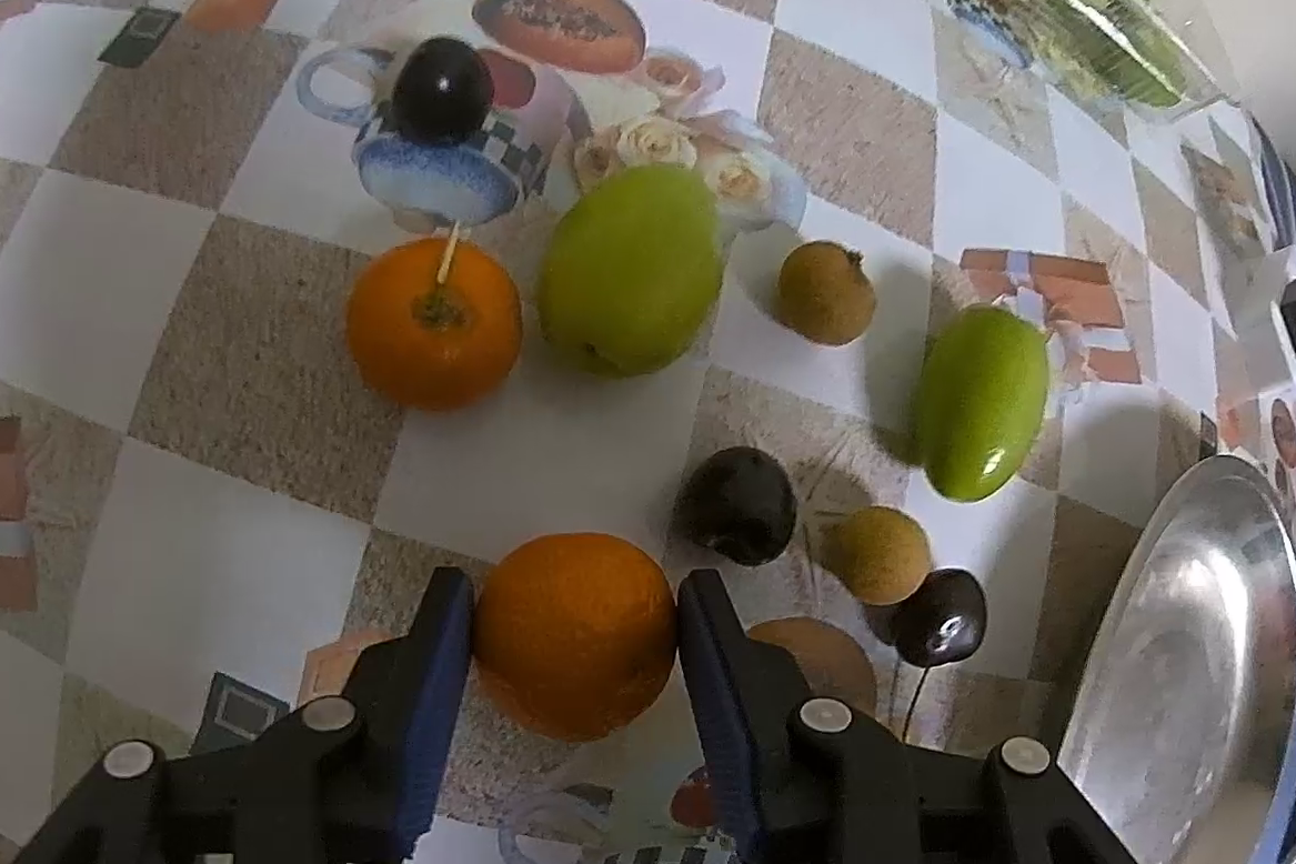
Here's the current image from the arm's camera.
I'm curious how wide the small orange located at [429, 343] is. (in mm)
=> 35 mm
Please compute the straight-line distance between the small brown fruit located at [823, 289] and the small orange located at [429, 343]. (in mm)
=> 93 mm
distance camera the small orange located at [429, 343]
(in mm)
=> 127 mm
